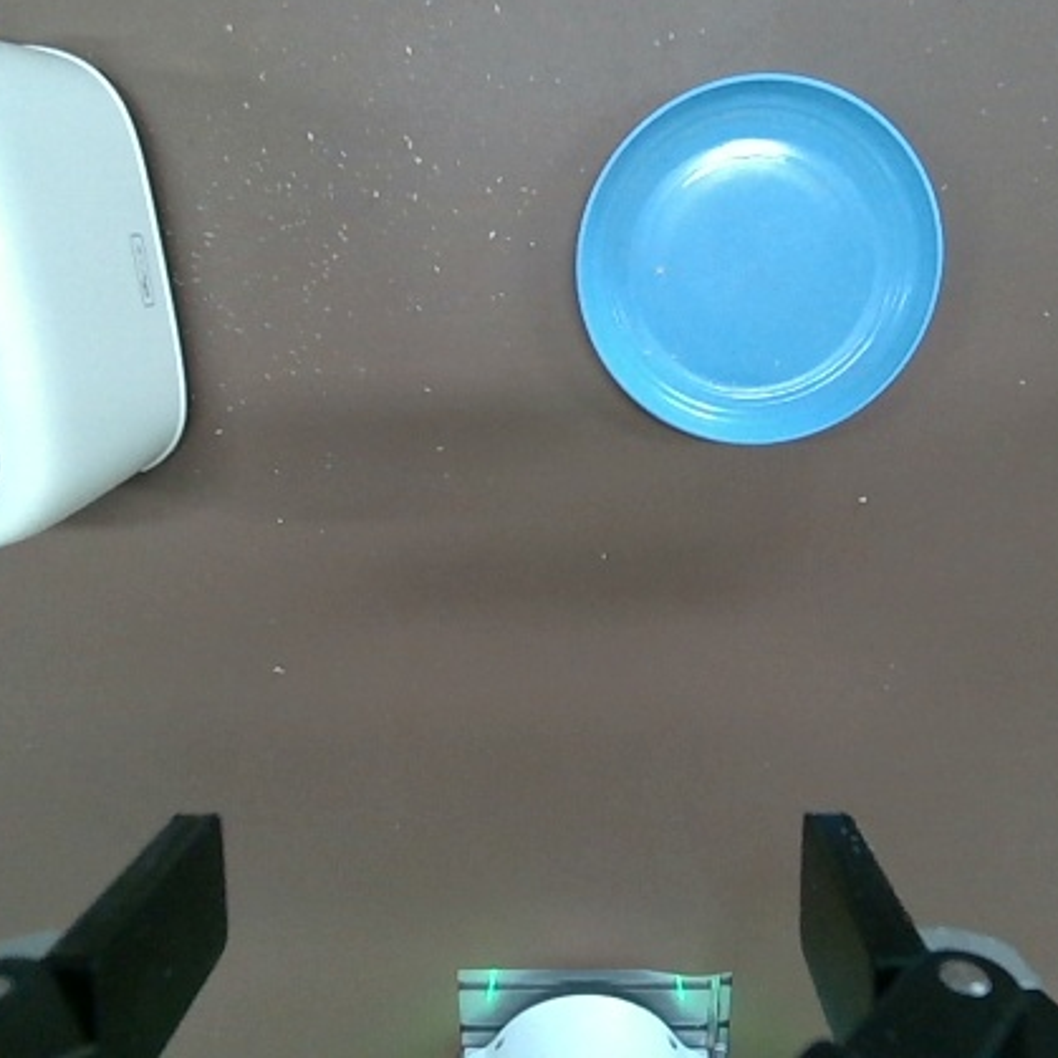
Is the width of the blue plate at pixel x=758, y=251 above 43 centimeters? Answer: No.
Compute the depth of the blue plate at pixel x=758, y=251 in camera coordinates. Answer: About 54.4 centimeters.
